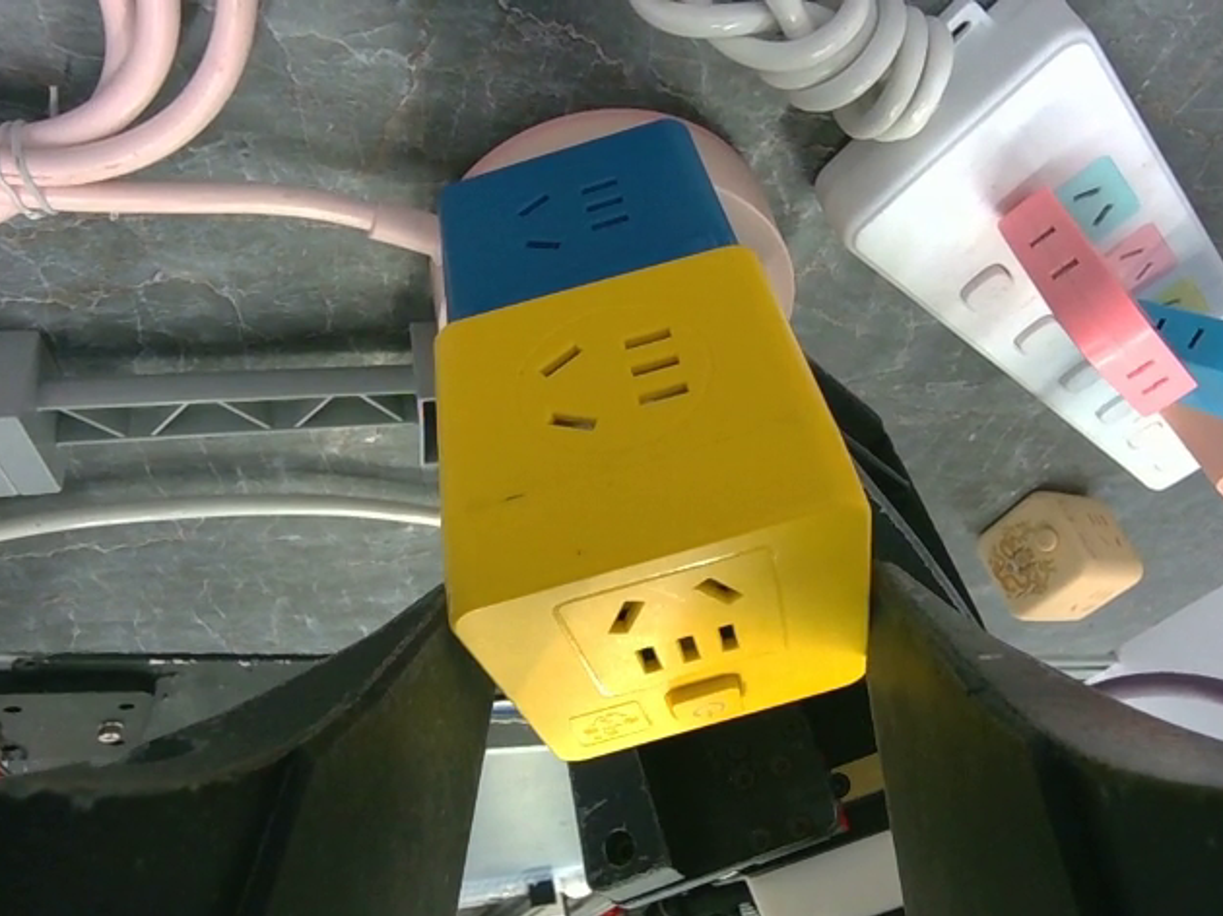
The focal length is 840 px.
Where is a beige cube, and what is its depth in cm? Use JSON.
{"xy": [1062, 556], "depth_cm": 44.6}
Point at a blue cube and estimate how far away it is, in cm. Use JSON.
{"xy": [589, 216], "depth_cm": 16.6}
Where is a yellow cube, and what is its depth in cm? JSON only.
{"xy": [651, 488], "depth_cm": 11.7}
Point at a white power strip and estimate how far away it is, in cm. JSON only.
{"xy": [942, 165], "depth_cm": 22.2}
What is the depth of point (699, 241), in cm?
15.6
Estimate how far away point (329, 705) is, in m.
0.082
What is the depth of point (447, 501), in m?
0.121
